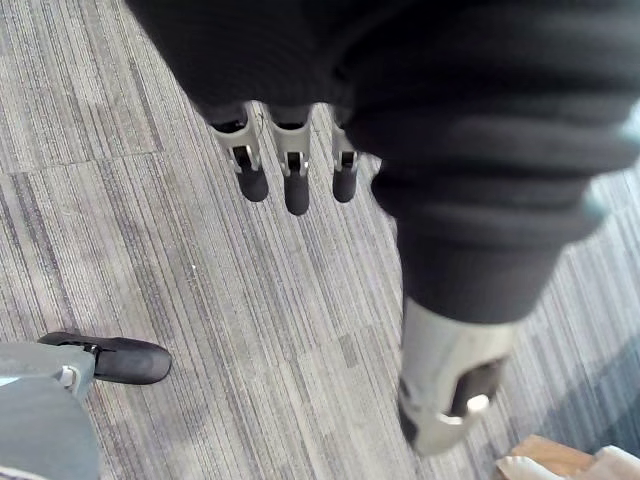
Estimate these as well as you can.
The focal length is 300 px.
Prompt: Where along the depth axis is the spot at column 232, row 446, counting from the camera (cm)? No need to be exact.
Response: The camera is 54 centimeters from the spot at column 232, row 446.

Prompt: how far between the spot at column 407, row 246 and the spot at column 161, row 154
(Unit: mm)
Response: Best guess: 610 millimeters.

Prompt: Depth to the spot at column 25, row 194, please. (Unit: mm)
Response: It's 468 millimeters away.

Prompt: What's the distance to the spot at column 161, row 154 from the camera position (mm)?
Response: Close to 551 millimeters.

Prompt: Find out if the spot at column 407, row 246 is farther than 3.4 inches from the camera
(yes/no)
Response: No.

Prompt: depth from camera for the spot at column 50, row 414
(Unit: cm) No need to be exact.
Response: 20 centimeters, roughly.

